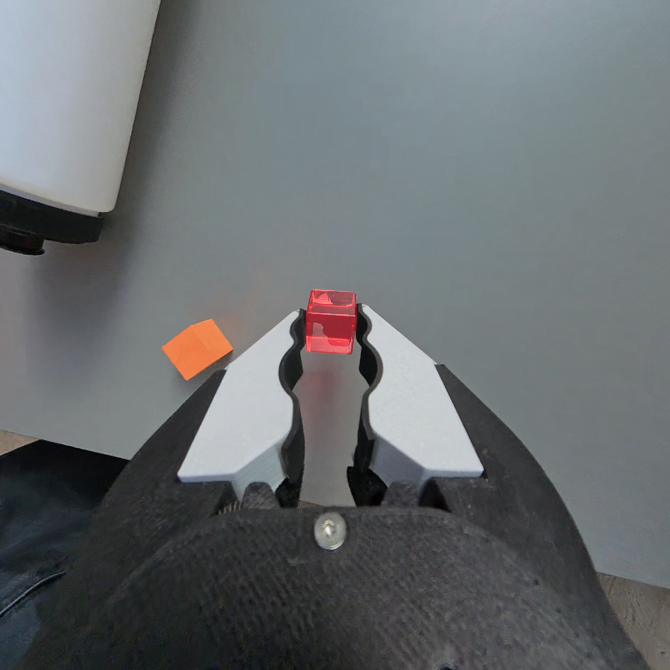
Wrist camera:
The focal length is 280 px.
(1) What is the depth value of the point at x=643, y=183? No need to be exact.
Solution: Close to 15 cm.
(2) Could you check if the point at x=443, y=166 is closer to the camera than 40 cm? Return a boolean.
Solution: true
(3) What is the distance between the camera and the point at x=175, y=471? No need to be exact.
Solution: Approximately 6 cm.
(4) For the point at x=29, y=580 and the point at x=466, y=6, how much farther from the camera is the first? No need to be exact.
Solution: Looks like 9 cm.
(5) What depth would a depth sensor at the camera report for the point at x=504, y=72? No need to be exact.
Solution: Somewhere near 15 cm.
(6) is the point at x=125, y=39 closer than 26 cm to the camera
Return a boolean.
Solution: true
